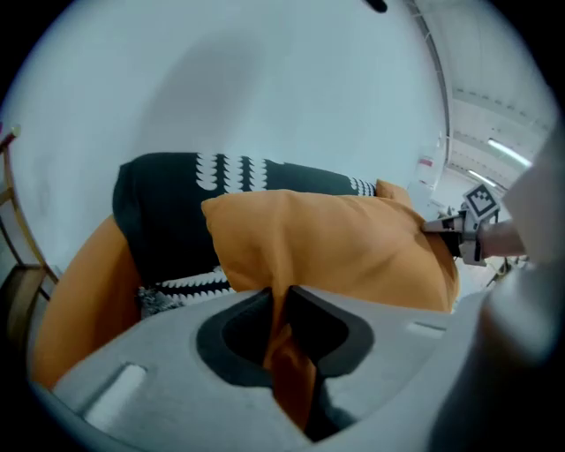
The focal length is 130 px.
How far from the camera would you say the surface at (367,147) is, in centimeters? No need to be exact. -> 56 cm.
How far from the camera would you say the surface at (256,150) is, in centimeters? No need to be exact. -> 36 cm.
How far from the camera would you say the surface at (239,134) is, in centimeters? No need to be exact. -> 32 cm.
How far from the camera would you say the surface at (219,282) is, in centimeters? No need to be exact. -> 31 cm.
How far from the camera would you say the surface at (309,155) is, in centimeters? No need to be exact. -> 45 cm.
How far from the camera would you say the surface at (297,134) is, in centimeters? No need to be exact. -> 39 cm.
